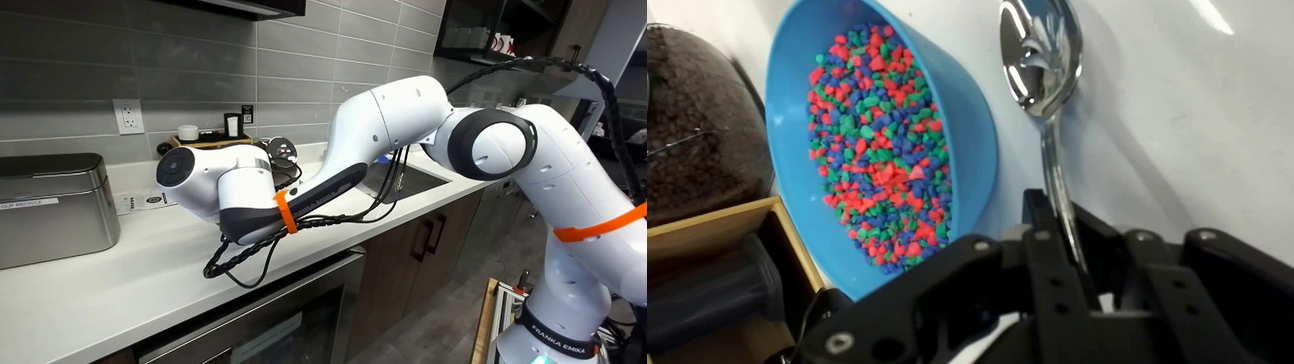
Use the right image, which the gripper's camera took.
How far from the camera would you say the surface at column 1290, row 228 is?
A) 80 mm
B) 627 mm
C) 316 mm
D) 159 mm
D)
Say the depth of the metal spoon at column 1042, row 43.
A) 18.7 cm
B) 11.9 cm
A)
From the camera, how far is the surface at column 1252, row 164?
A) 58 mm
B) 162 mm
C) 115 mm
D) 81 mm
B)
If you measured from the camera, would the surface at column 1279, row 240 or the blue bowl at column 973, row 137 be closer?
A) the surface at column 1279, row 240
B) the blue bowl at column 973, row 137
A)
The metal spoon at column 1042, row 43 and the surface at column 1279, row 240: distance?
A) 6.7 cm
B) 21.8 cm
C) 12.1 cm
C)
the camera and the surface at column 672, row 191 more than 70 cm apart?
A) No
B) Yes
A)
